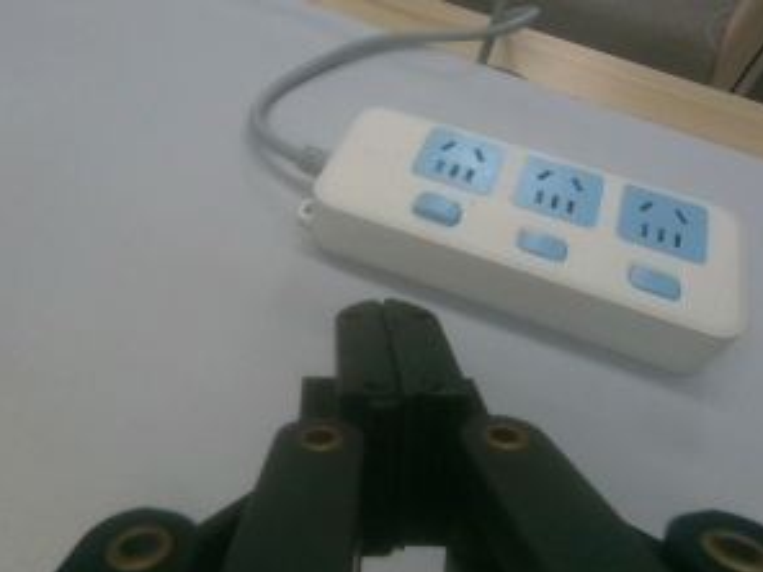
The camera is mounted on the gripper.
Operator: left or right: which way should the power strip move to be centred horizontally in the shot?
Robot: left
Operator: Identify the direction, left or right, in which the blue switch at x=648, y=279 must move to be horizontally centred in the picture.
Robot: left
